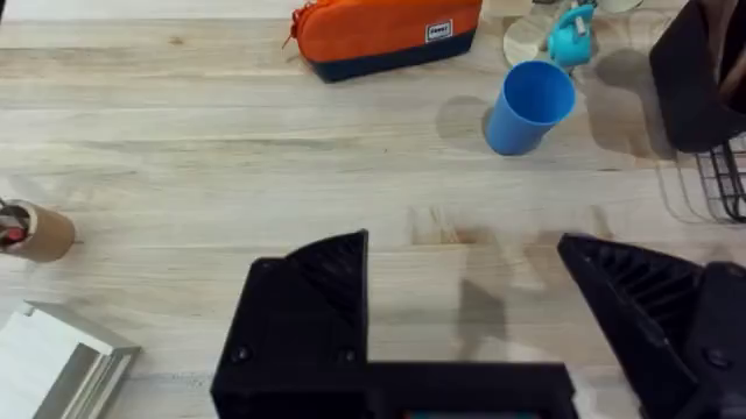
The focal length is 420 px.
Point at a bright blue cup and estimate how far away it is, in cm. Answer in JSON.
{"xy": [529, 107], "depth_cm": 50.6}
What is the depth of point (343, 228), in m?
0.504
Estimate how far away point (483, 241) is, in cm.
50.1
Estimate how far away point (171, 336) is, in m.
0.471
